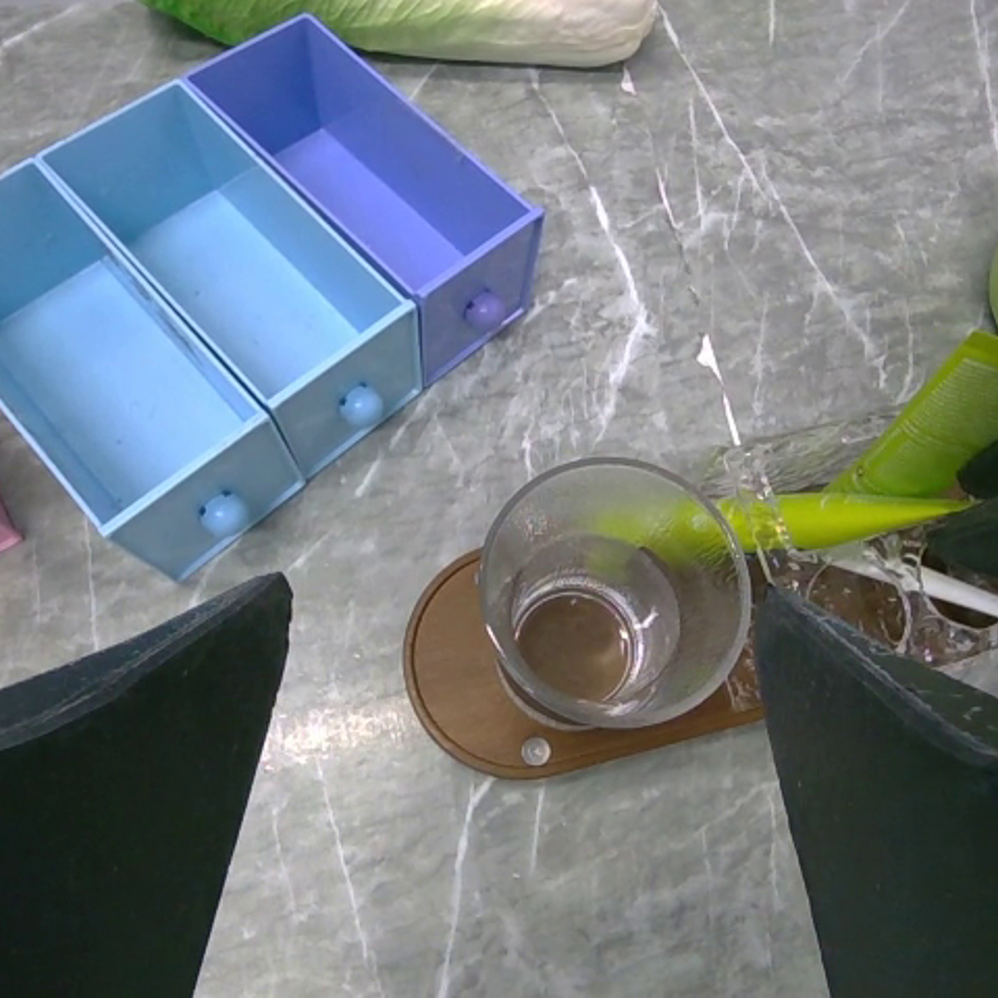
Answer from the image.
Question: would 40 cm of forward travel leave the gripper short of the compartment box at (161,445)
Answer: no

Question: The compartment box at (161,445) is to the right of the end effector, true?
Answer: no

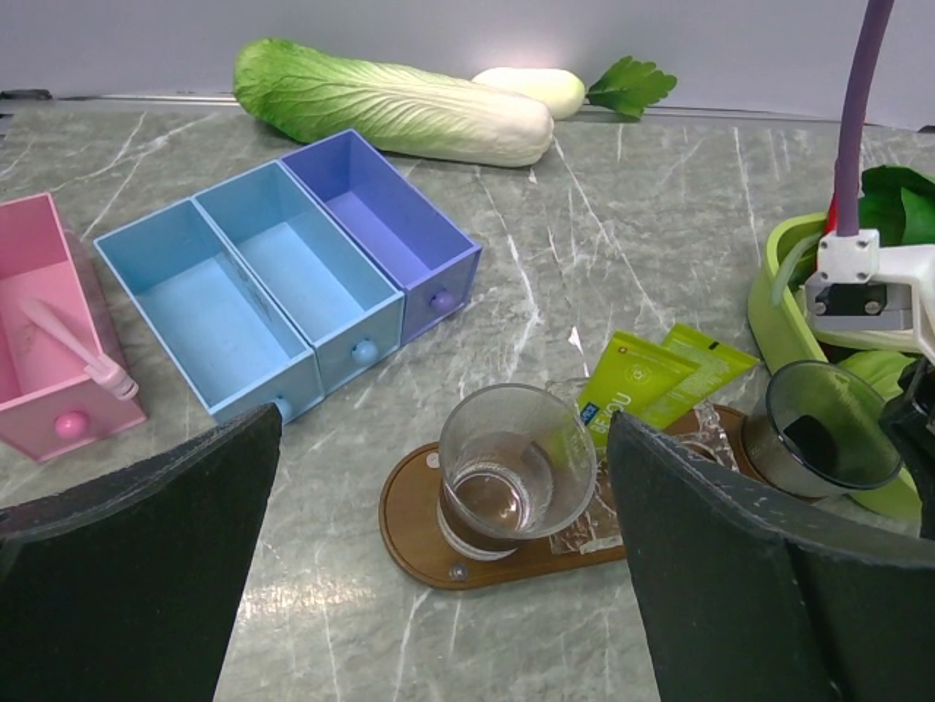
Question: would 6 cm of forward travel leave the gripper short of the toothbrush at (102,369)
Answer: yes

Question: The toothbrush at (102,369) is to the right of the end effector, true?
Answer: no

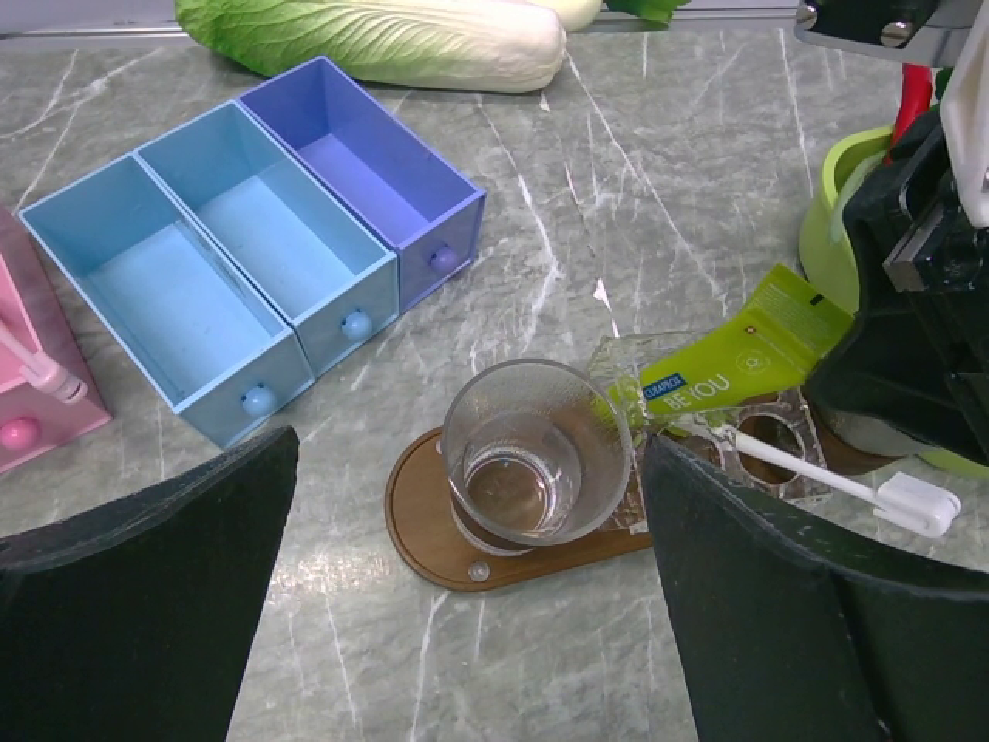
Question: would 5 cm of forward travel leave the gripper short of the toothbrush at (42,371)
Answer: yes

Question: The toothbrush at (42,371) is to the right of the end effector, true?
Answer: no

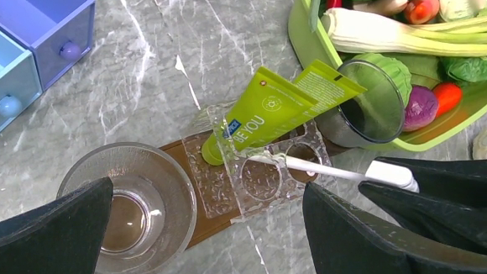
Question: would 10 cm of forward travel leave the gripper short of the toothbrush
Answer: no

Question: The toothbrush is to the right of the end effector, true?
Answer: yes

